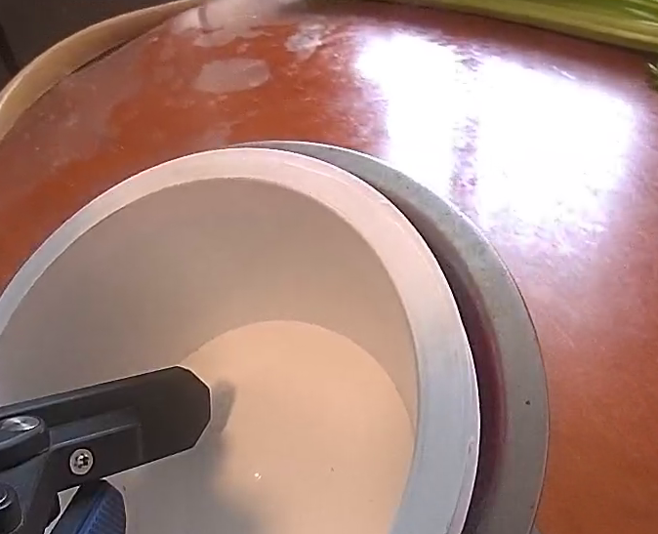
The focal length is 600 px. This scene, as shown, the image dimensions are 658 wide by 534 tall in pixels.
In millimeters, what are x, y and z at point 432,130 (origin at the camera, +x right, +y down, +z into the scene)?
(65, -86, 367)

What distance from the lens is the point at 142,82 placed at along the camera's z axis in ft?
1.53

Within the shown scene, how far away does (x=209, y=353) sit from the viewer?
0.450ft

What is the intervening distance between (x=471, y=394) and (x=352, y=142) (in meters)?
0.30

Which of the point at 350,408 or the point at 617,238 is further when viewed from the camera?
the point at 617,238

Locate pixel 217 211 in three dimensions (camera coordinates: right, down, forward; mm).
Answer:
(-22, -11, 120)

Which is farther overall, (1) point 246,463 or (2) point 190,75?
(2) point 190,75

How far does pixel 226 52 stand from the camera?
0.49 meters

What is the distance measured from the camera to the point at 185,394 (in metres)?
0.12

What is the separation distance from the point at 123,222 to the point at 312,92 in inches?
12.57

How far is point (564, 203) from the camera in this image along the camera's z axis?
31.0 cm

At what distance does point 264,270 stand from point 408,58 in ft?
1.18

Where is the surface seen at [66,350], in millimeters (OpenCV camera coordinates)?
(-58, 18, 123)

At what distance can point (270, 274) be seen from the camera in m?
0.13

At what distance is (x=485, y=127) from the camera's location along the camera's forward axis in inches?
14.38

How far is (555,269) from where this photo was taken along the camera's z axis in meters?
0.28

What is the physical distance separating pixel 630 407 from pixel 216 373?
17.6cm

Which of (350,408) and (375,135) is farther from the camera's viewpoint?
(375,135)

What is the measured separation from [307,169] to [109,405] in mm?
59

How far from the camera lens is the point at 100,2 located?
0.89 meters

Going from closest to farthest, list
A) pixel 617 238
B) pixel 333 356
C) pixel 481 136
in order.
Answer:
pixel 333 356 → pixel 617 238 → pixel 481 136

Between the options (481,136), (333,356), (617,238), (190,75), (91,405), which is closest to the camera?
(91,405)

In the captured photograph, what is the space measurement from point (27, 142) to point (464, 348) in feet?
1.46
